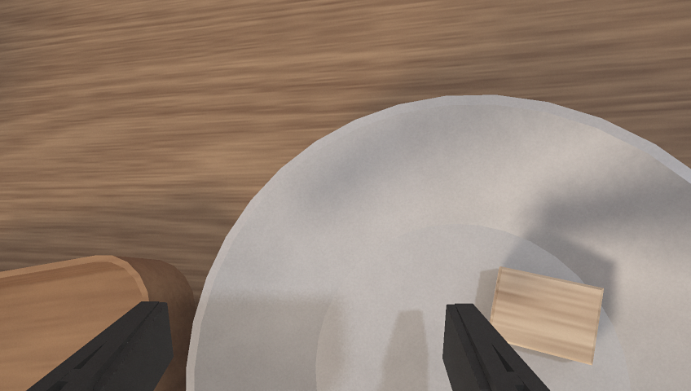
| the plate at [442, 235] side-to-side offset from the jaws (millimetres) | right: 40 |
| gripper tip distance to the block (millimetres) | 65 |
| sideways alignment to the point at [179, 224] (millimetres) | left: 57 |
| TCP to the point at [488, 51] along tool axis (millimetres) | 69 |
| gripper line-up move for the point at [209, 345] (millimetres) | left: 34 / down: 22 |
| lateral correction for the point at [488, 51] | right |
